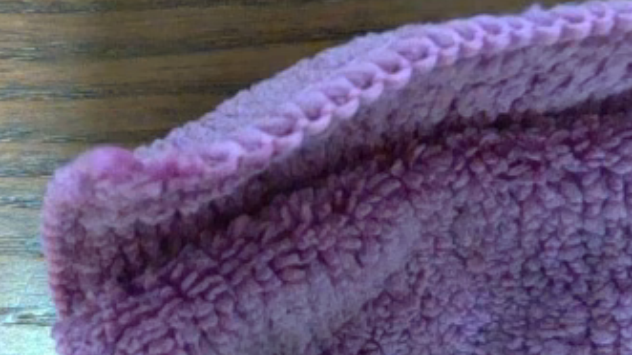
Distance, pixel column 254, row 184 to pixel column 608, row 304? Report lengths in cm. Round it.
5 centimetres
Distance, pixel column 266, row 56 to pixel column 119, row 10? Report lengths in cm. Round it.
2 centimetres
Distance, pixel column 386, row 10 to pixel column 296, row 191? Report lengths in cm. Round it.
3 centimetres
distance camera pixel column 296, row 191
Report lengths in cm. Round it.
8 centimetres
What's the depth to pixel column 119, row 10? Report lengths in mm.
83 millimetres
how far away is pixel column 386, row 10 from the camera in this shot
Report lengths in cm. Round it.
8 centimetres
